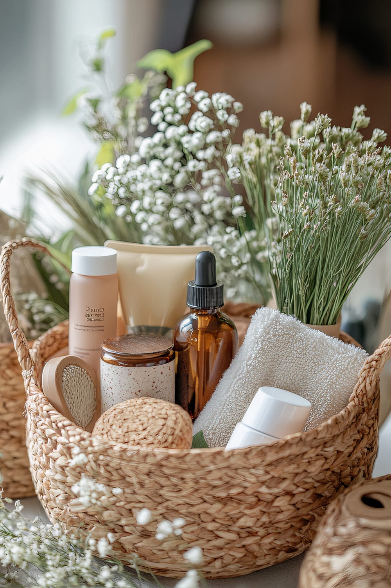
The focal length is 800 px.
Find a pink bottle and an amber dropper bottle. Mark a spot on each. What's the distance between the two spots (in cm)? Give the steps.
Pink bottle: at (92, 301), depth ≈ 59.2 cm
Amber dropper bottle: at (203, 339), depth ≈ 58.2 cm
Gap in the image plane ≈ 8.6 cm
Depth gap = 59.2 - 58.2 = 1.0 cm
Total distance = √(gap in the image plane² + depth gap²) = √(8.6² + 1.0²) = 8.7 cm
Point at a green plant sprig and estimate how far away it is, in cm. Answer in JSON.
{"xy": [330, 217], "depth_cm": 56.9}
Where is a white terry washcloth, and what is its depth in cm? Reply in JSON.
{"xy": [283, 369], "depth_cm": 55.9}
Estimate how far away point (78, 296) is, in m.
0.592
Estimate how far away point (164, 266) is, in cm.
63.0
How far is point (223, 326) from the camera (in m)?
0.587
